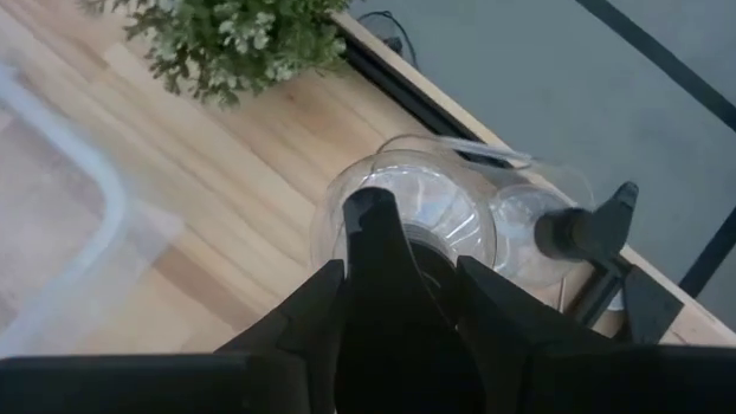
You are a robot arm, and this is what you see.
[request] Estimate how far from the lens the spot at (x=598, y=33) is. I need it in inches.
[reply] 52.9
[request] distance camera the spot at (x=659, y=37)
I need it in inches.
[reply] 53.5
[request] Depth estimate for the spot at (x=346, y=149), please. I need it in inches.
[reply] 15.0
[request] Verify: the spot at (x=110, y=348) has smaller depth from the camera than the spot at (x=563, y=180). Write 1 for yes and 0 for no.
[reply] 0
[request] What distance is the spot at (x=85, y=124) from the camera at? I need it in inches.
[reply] 14.4
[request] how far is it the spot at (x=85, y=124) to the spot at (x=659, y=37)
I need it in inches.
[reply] 67.7
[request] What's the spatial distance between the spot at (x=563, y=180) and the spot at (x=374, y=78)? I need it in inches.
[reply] 7.9
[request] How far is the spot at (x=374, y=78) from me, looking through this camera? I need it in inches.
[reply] 14.9
